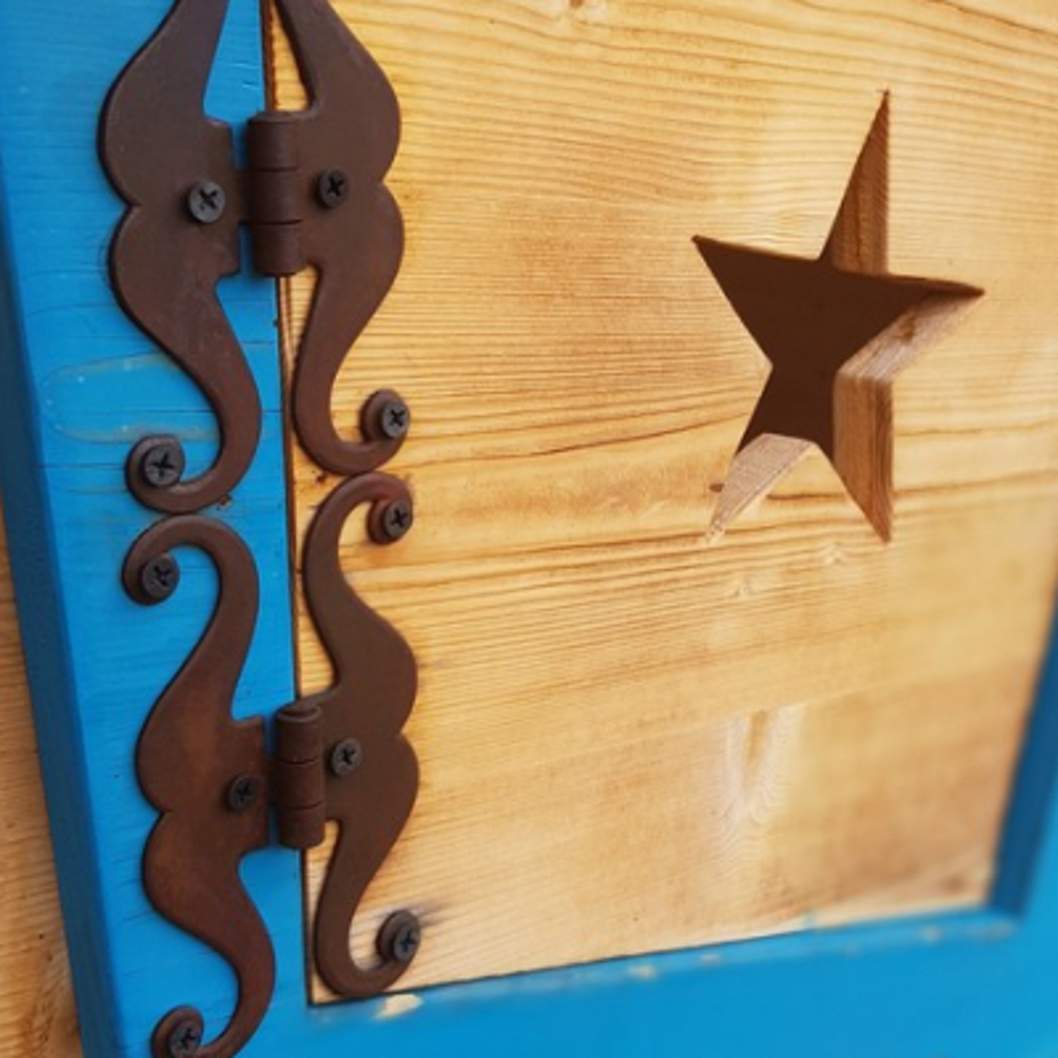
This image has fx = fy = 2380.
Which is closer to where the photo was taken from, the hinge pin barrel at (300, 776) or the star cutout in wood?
The hinge pin barrel

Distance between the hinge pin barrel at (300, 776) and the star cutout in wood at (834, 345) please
175 mm

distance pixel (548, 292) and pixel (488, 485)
33 mm

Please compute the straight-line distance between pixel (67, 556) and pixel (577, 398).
92 mm

